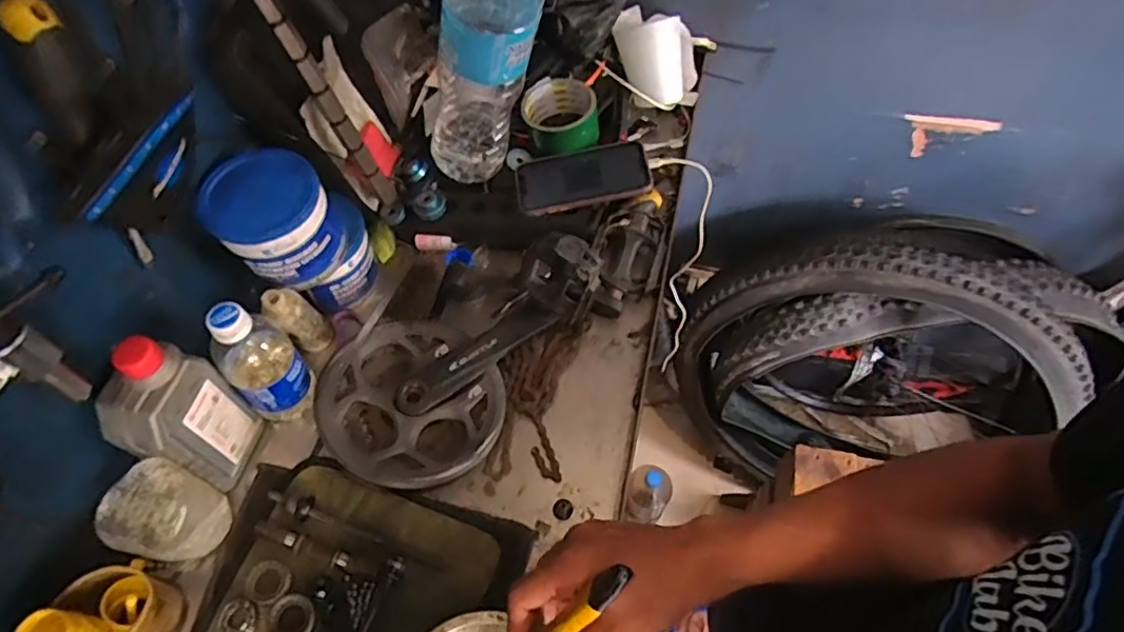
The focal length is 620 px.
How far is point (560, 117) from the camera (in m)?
0.709
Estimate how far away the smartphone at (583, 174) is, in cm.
70.7
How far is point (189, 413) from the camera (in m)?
0.509
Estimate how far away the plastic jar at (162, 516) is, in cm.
53.3
